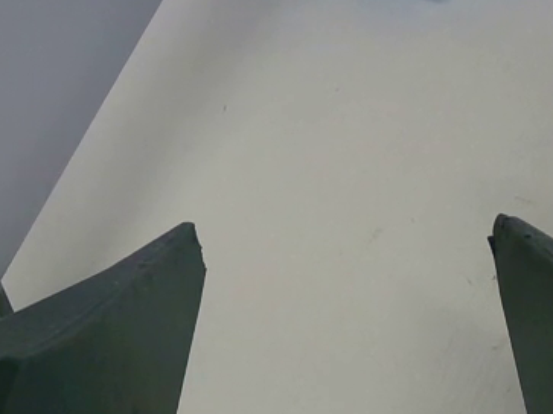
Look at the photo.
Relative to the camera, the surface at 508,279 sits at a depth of 14 centimetres.
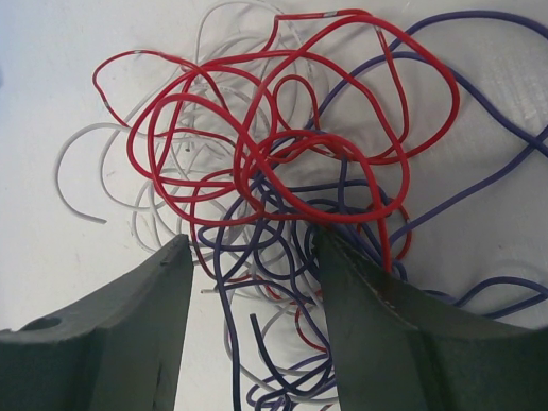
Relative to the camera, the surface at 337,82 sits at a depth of 14 centimetres.
